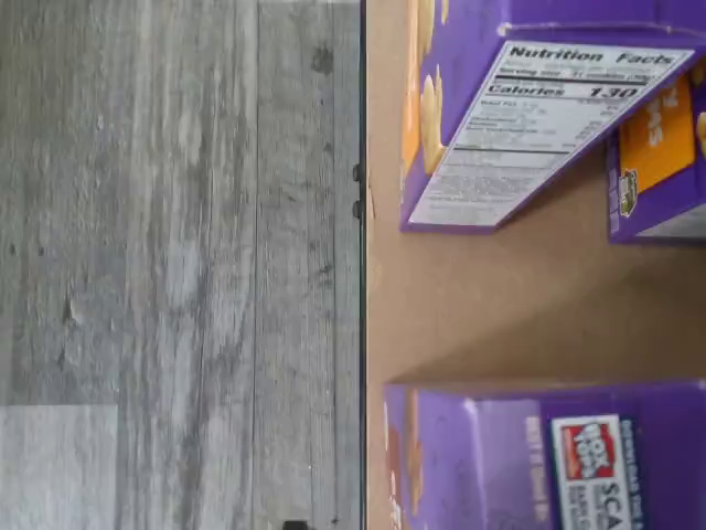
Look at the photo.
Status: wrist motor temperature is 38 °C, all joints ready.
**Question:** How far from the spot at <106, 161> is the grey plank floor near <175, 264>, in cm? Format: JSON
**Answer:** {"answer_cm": 7.5}

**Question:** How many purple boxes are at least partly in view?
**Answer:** There are three purple boxes in view.

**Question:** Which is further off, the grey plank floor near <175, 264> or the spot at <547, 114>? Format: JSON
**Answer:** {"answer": "grey plank floor near <175, 264>"}

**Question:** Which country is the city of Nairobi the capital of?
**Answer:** Nairobi is the capital of Kenya.

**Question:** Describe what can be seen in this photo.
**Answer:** Purple food boxes sit on a plain brown cardboard-like surface on the right side. The left side shows a grey wood-look plank floor. One box shows a nutrition label, and another has a small printed panel with a red logo.

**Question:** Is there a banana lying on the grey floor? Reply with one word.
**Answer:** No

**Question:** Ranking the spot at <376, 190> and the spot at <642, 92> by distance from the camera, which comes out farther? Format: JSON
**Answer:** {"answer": "spot at <376, 190>"}

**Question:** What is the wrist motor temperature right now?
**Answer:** 38 °C

